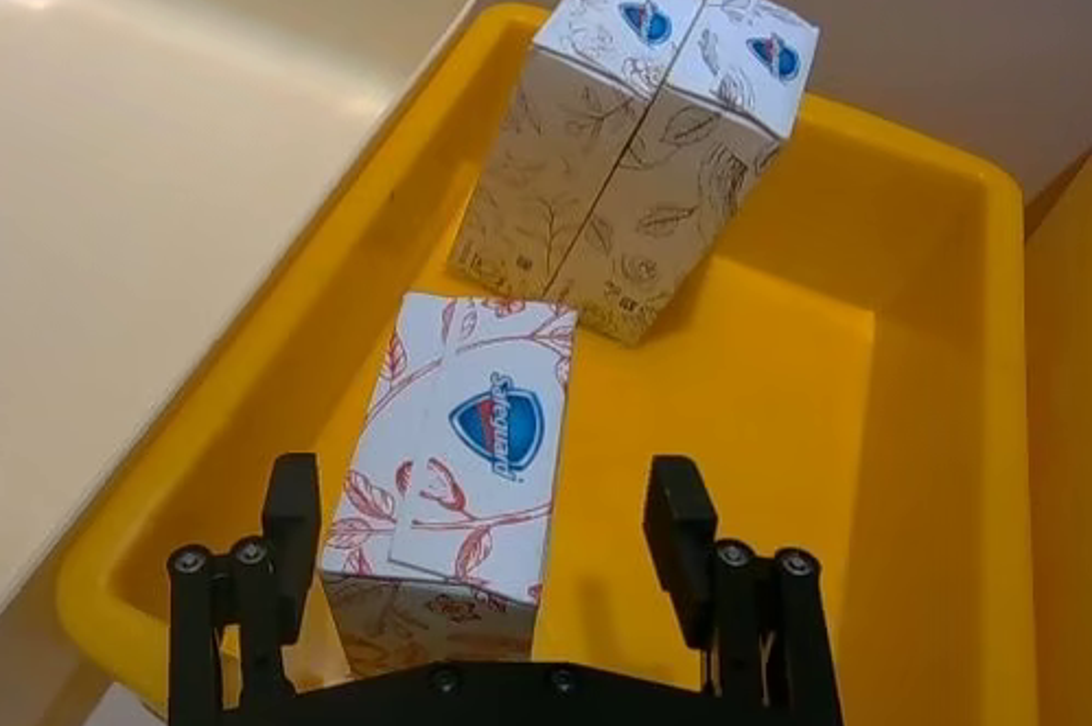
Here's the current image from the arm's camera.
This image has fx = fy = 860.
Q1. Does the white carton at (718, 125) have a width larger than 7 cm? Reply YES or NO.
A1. NO

